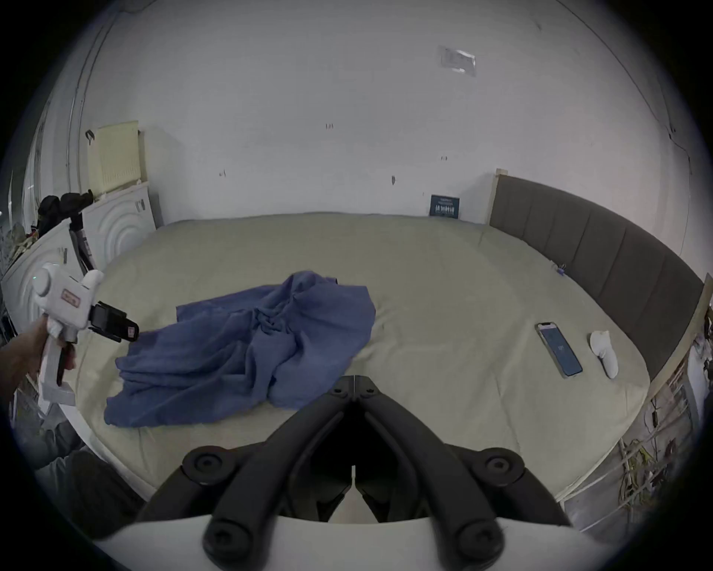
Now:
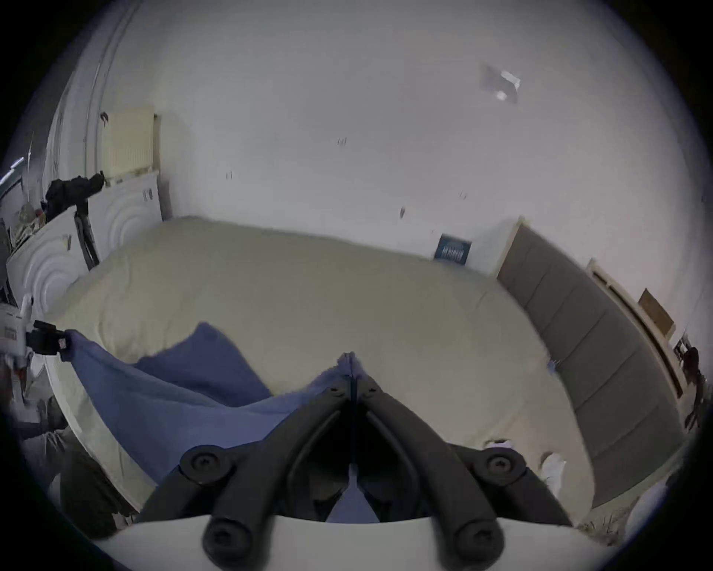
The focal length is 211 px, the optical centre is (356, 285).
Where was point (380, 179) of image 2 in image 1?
[368, 152]
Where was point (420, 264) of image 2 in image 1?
[418, 220]
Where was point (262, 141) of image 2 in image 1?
[253, 134]
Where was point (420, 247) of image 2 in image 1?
[414, 208]
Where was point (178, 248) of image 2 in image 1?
[183, 241]
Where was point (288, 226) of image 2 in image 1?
[287, 210]
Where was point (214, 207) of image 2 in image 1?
[209, 206]
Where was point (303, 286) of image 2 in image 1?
[322, 242]
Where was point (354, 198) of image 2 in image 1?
[347, 173]
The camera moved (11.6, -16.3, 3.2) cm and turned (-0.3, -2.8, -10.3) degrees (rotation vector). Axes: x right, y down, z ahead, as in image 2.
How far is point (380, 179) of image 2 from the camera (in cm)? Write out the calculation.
In image 1: (368, 152)
Lens distortion: too large to triangulate
Depth by eye ≈ 89.5 cm
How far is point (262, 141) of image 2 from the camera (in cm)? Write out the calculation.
In image 1: (253, 134)
Lens distortion: too large to triangulate
Depth by eye ≈ 84.0 cm
